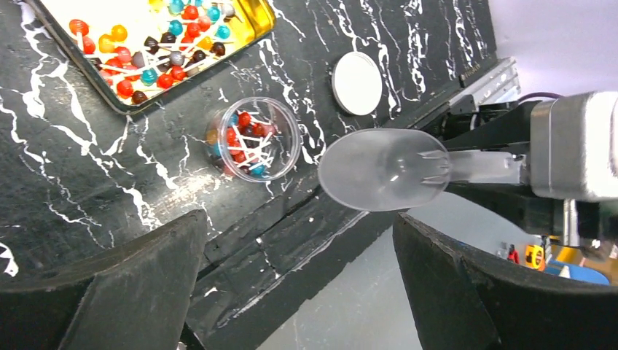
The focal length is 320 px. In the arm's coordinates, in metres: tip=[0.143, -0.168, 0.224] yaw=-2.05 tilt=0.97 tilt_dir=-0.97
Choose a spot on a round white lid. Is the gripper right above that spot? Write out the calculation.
Round white lid: pixel (357, 82)
Where the gripper would land: (184, 183)
Error right in the image ≈ 0.232 m
Error up in the image ≈ 0.132 m
Image right, in the arm's axes = (cos(yaw), sin(yaw)) = (cos(-2.05), sin(-2.05)) = (-0.461, -0.887)
Image up, in the arm's axes = (-sin(yaw), cos(yaw)) = (0.887, -0.461)
Move = error right * image right + error up * image up = 0.232 * (-0.461, -0.887) + 0.132 * (0.887, -0.461) = (0.010, -0.267) m
New position = tip + move = (0.143, -0.168) + (0.010, -0.267) = (0.153, -0.435) m
Distance to move = sqrt(0.010^2 + (-0.267)^2) = 0.267 m
Lined up (within 0.02 m)? 0.267 >= 0.02, so no
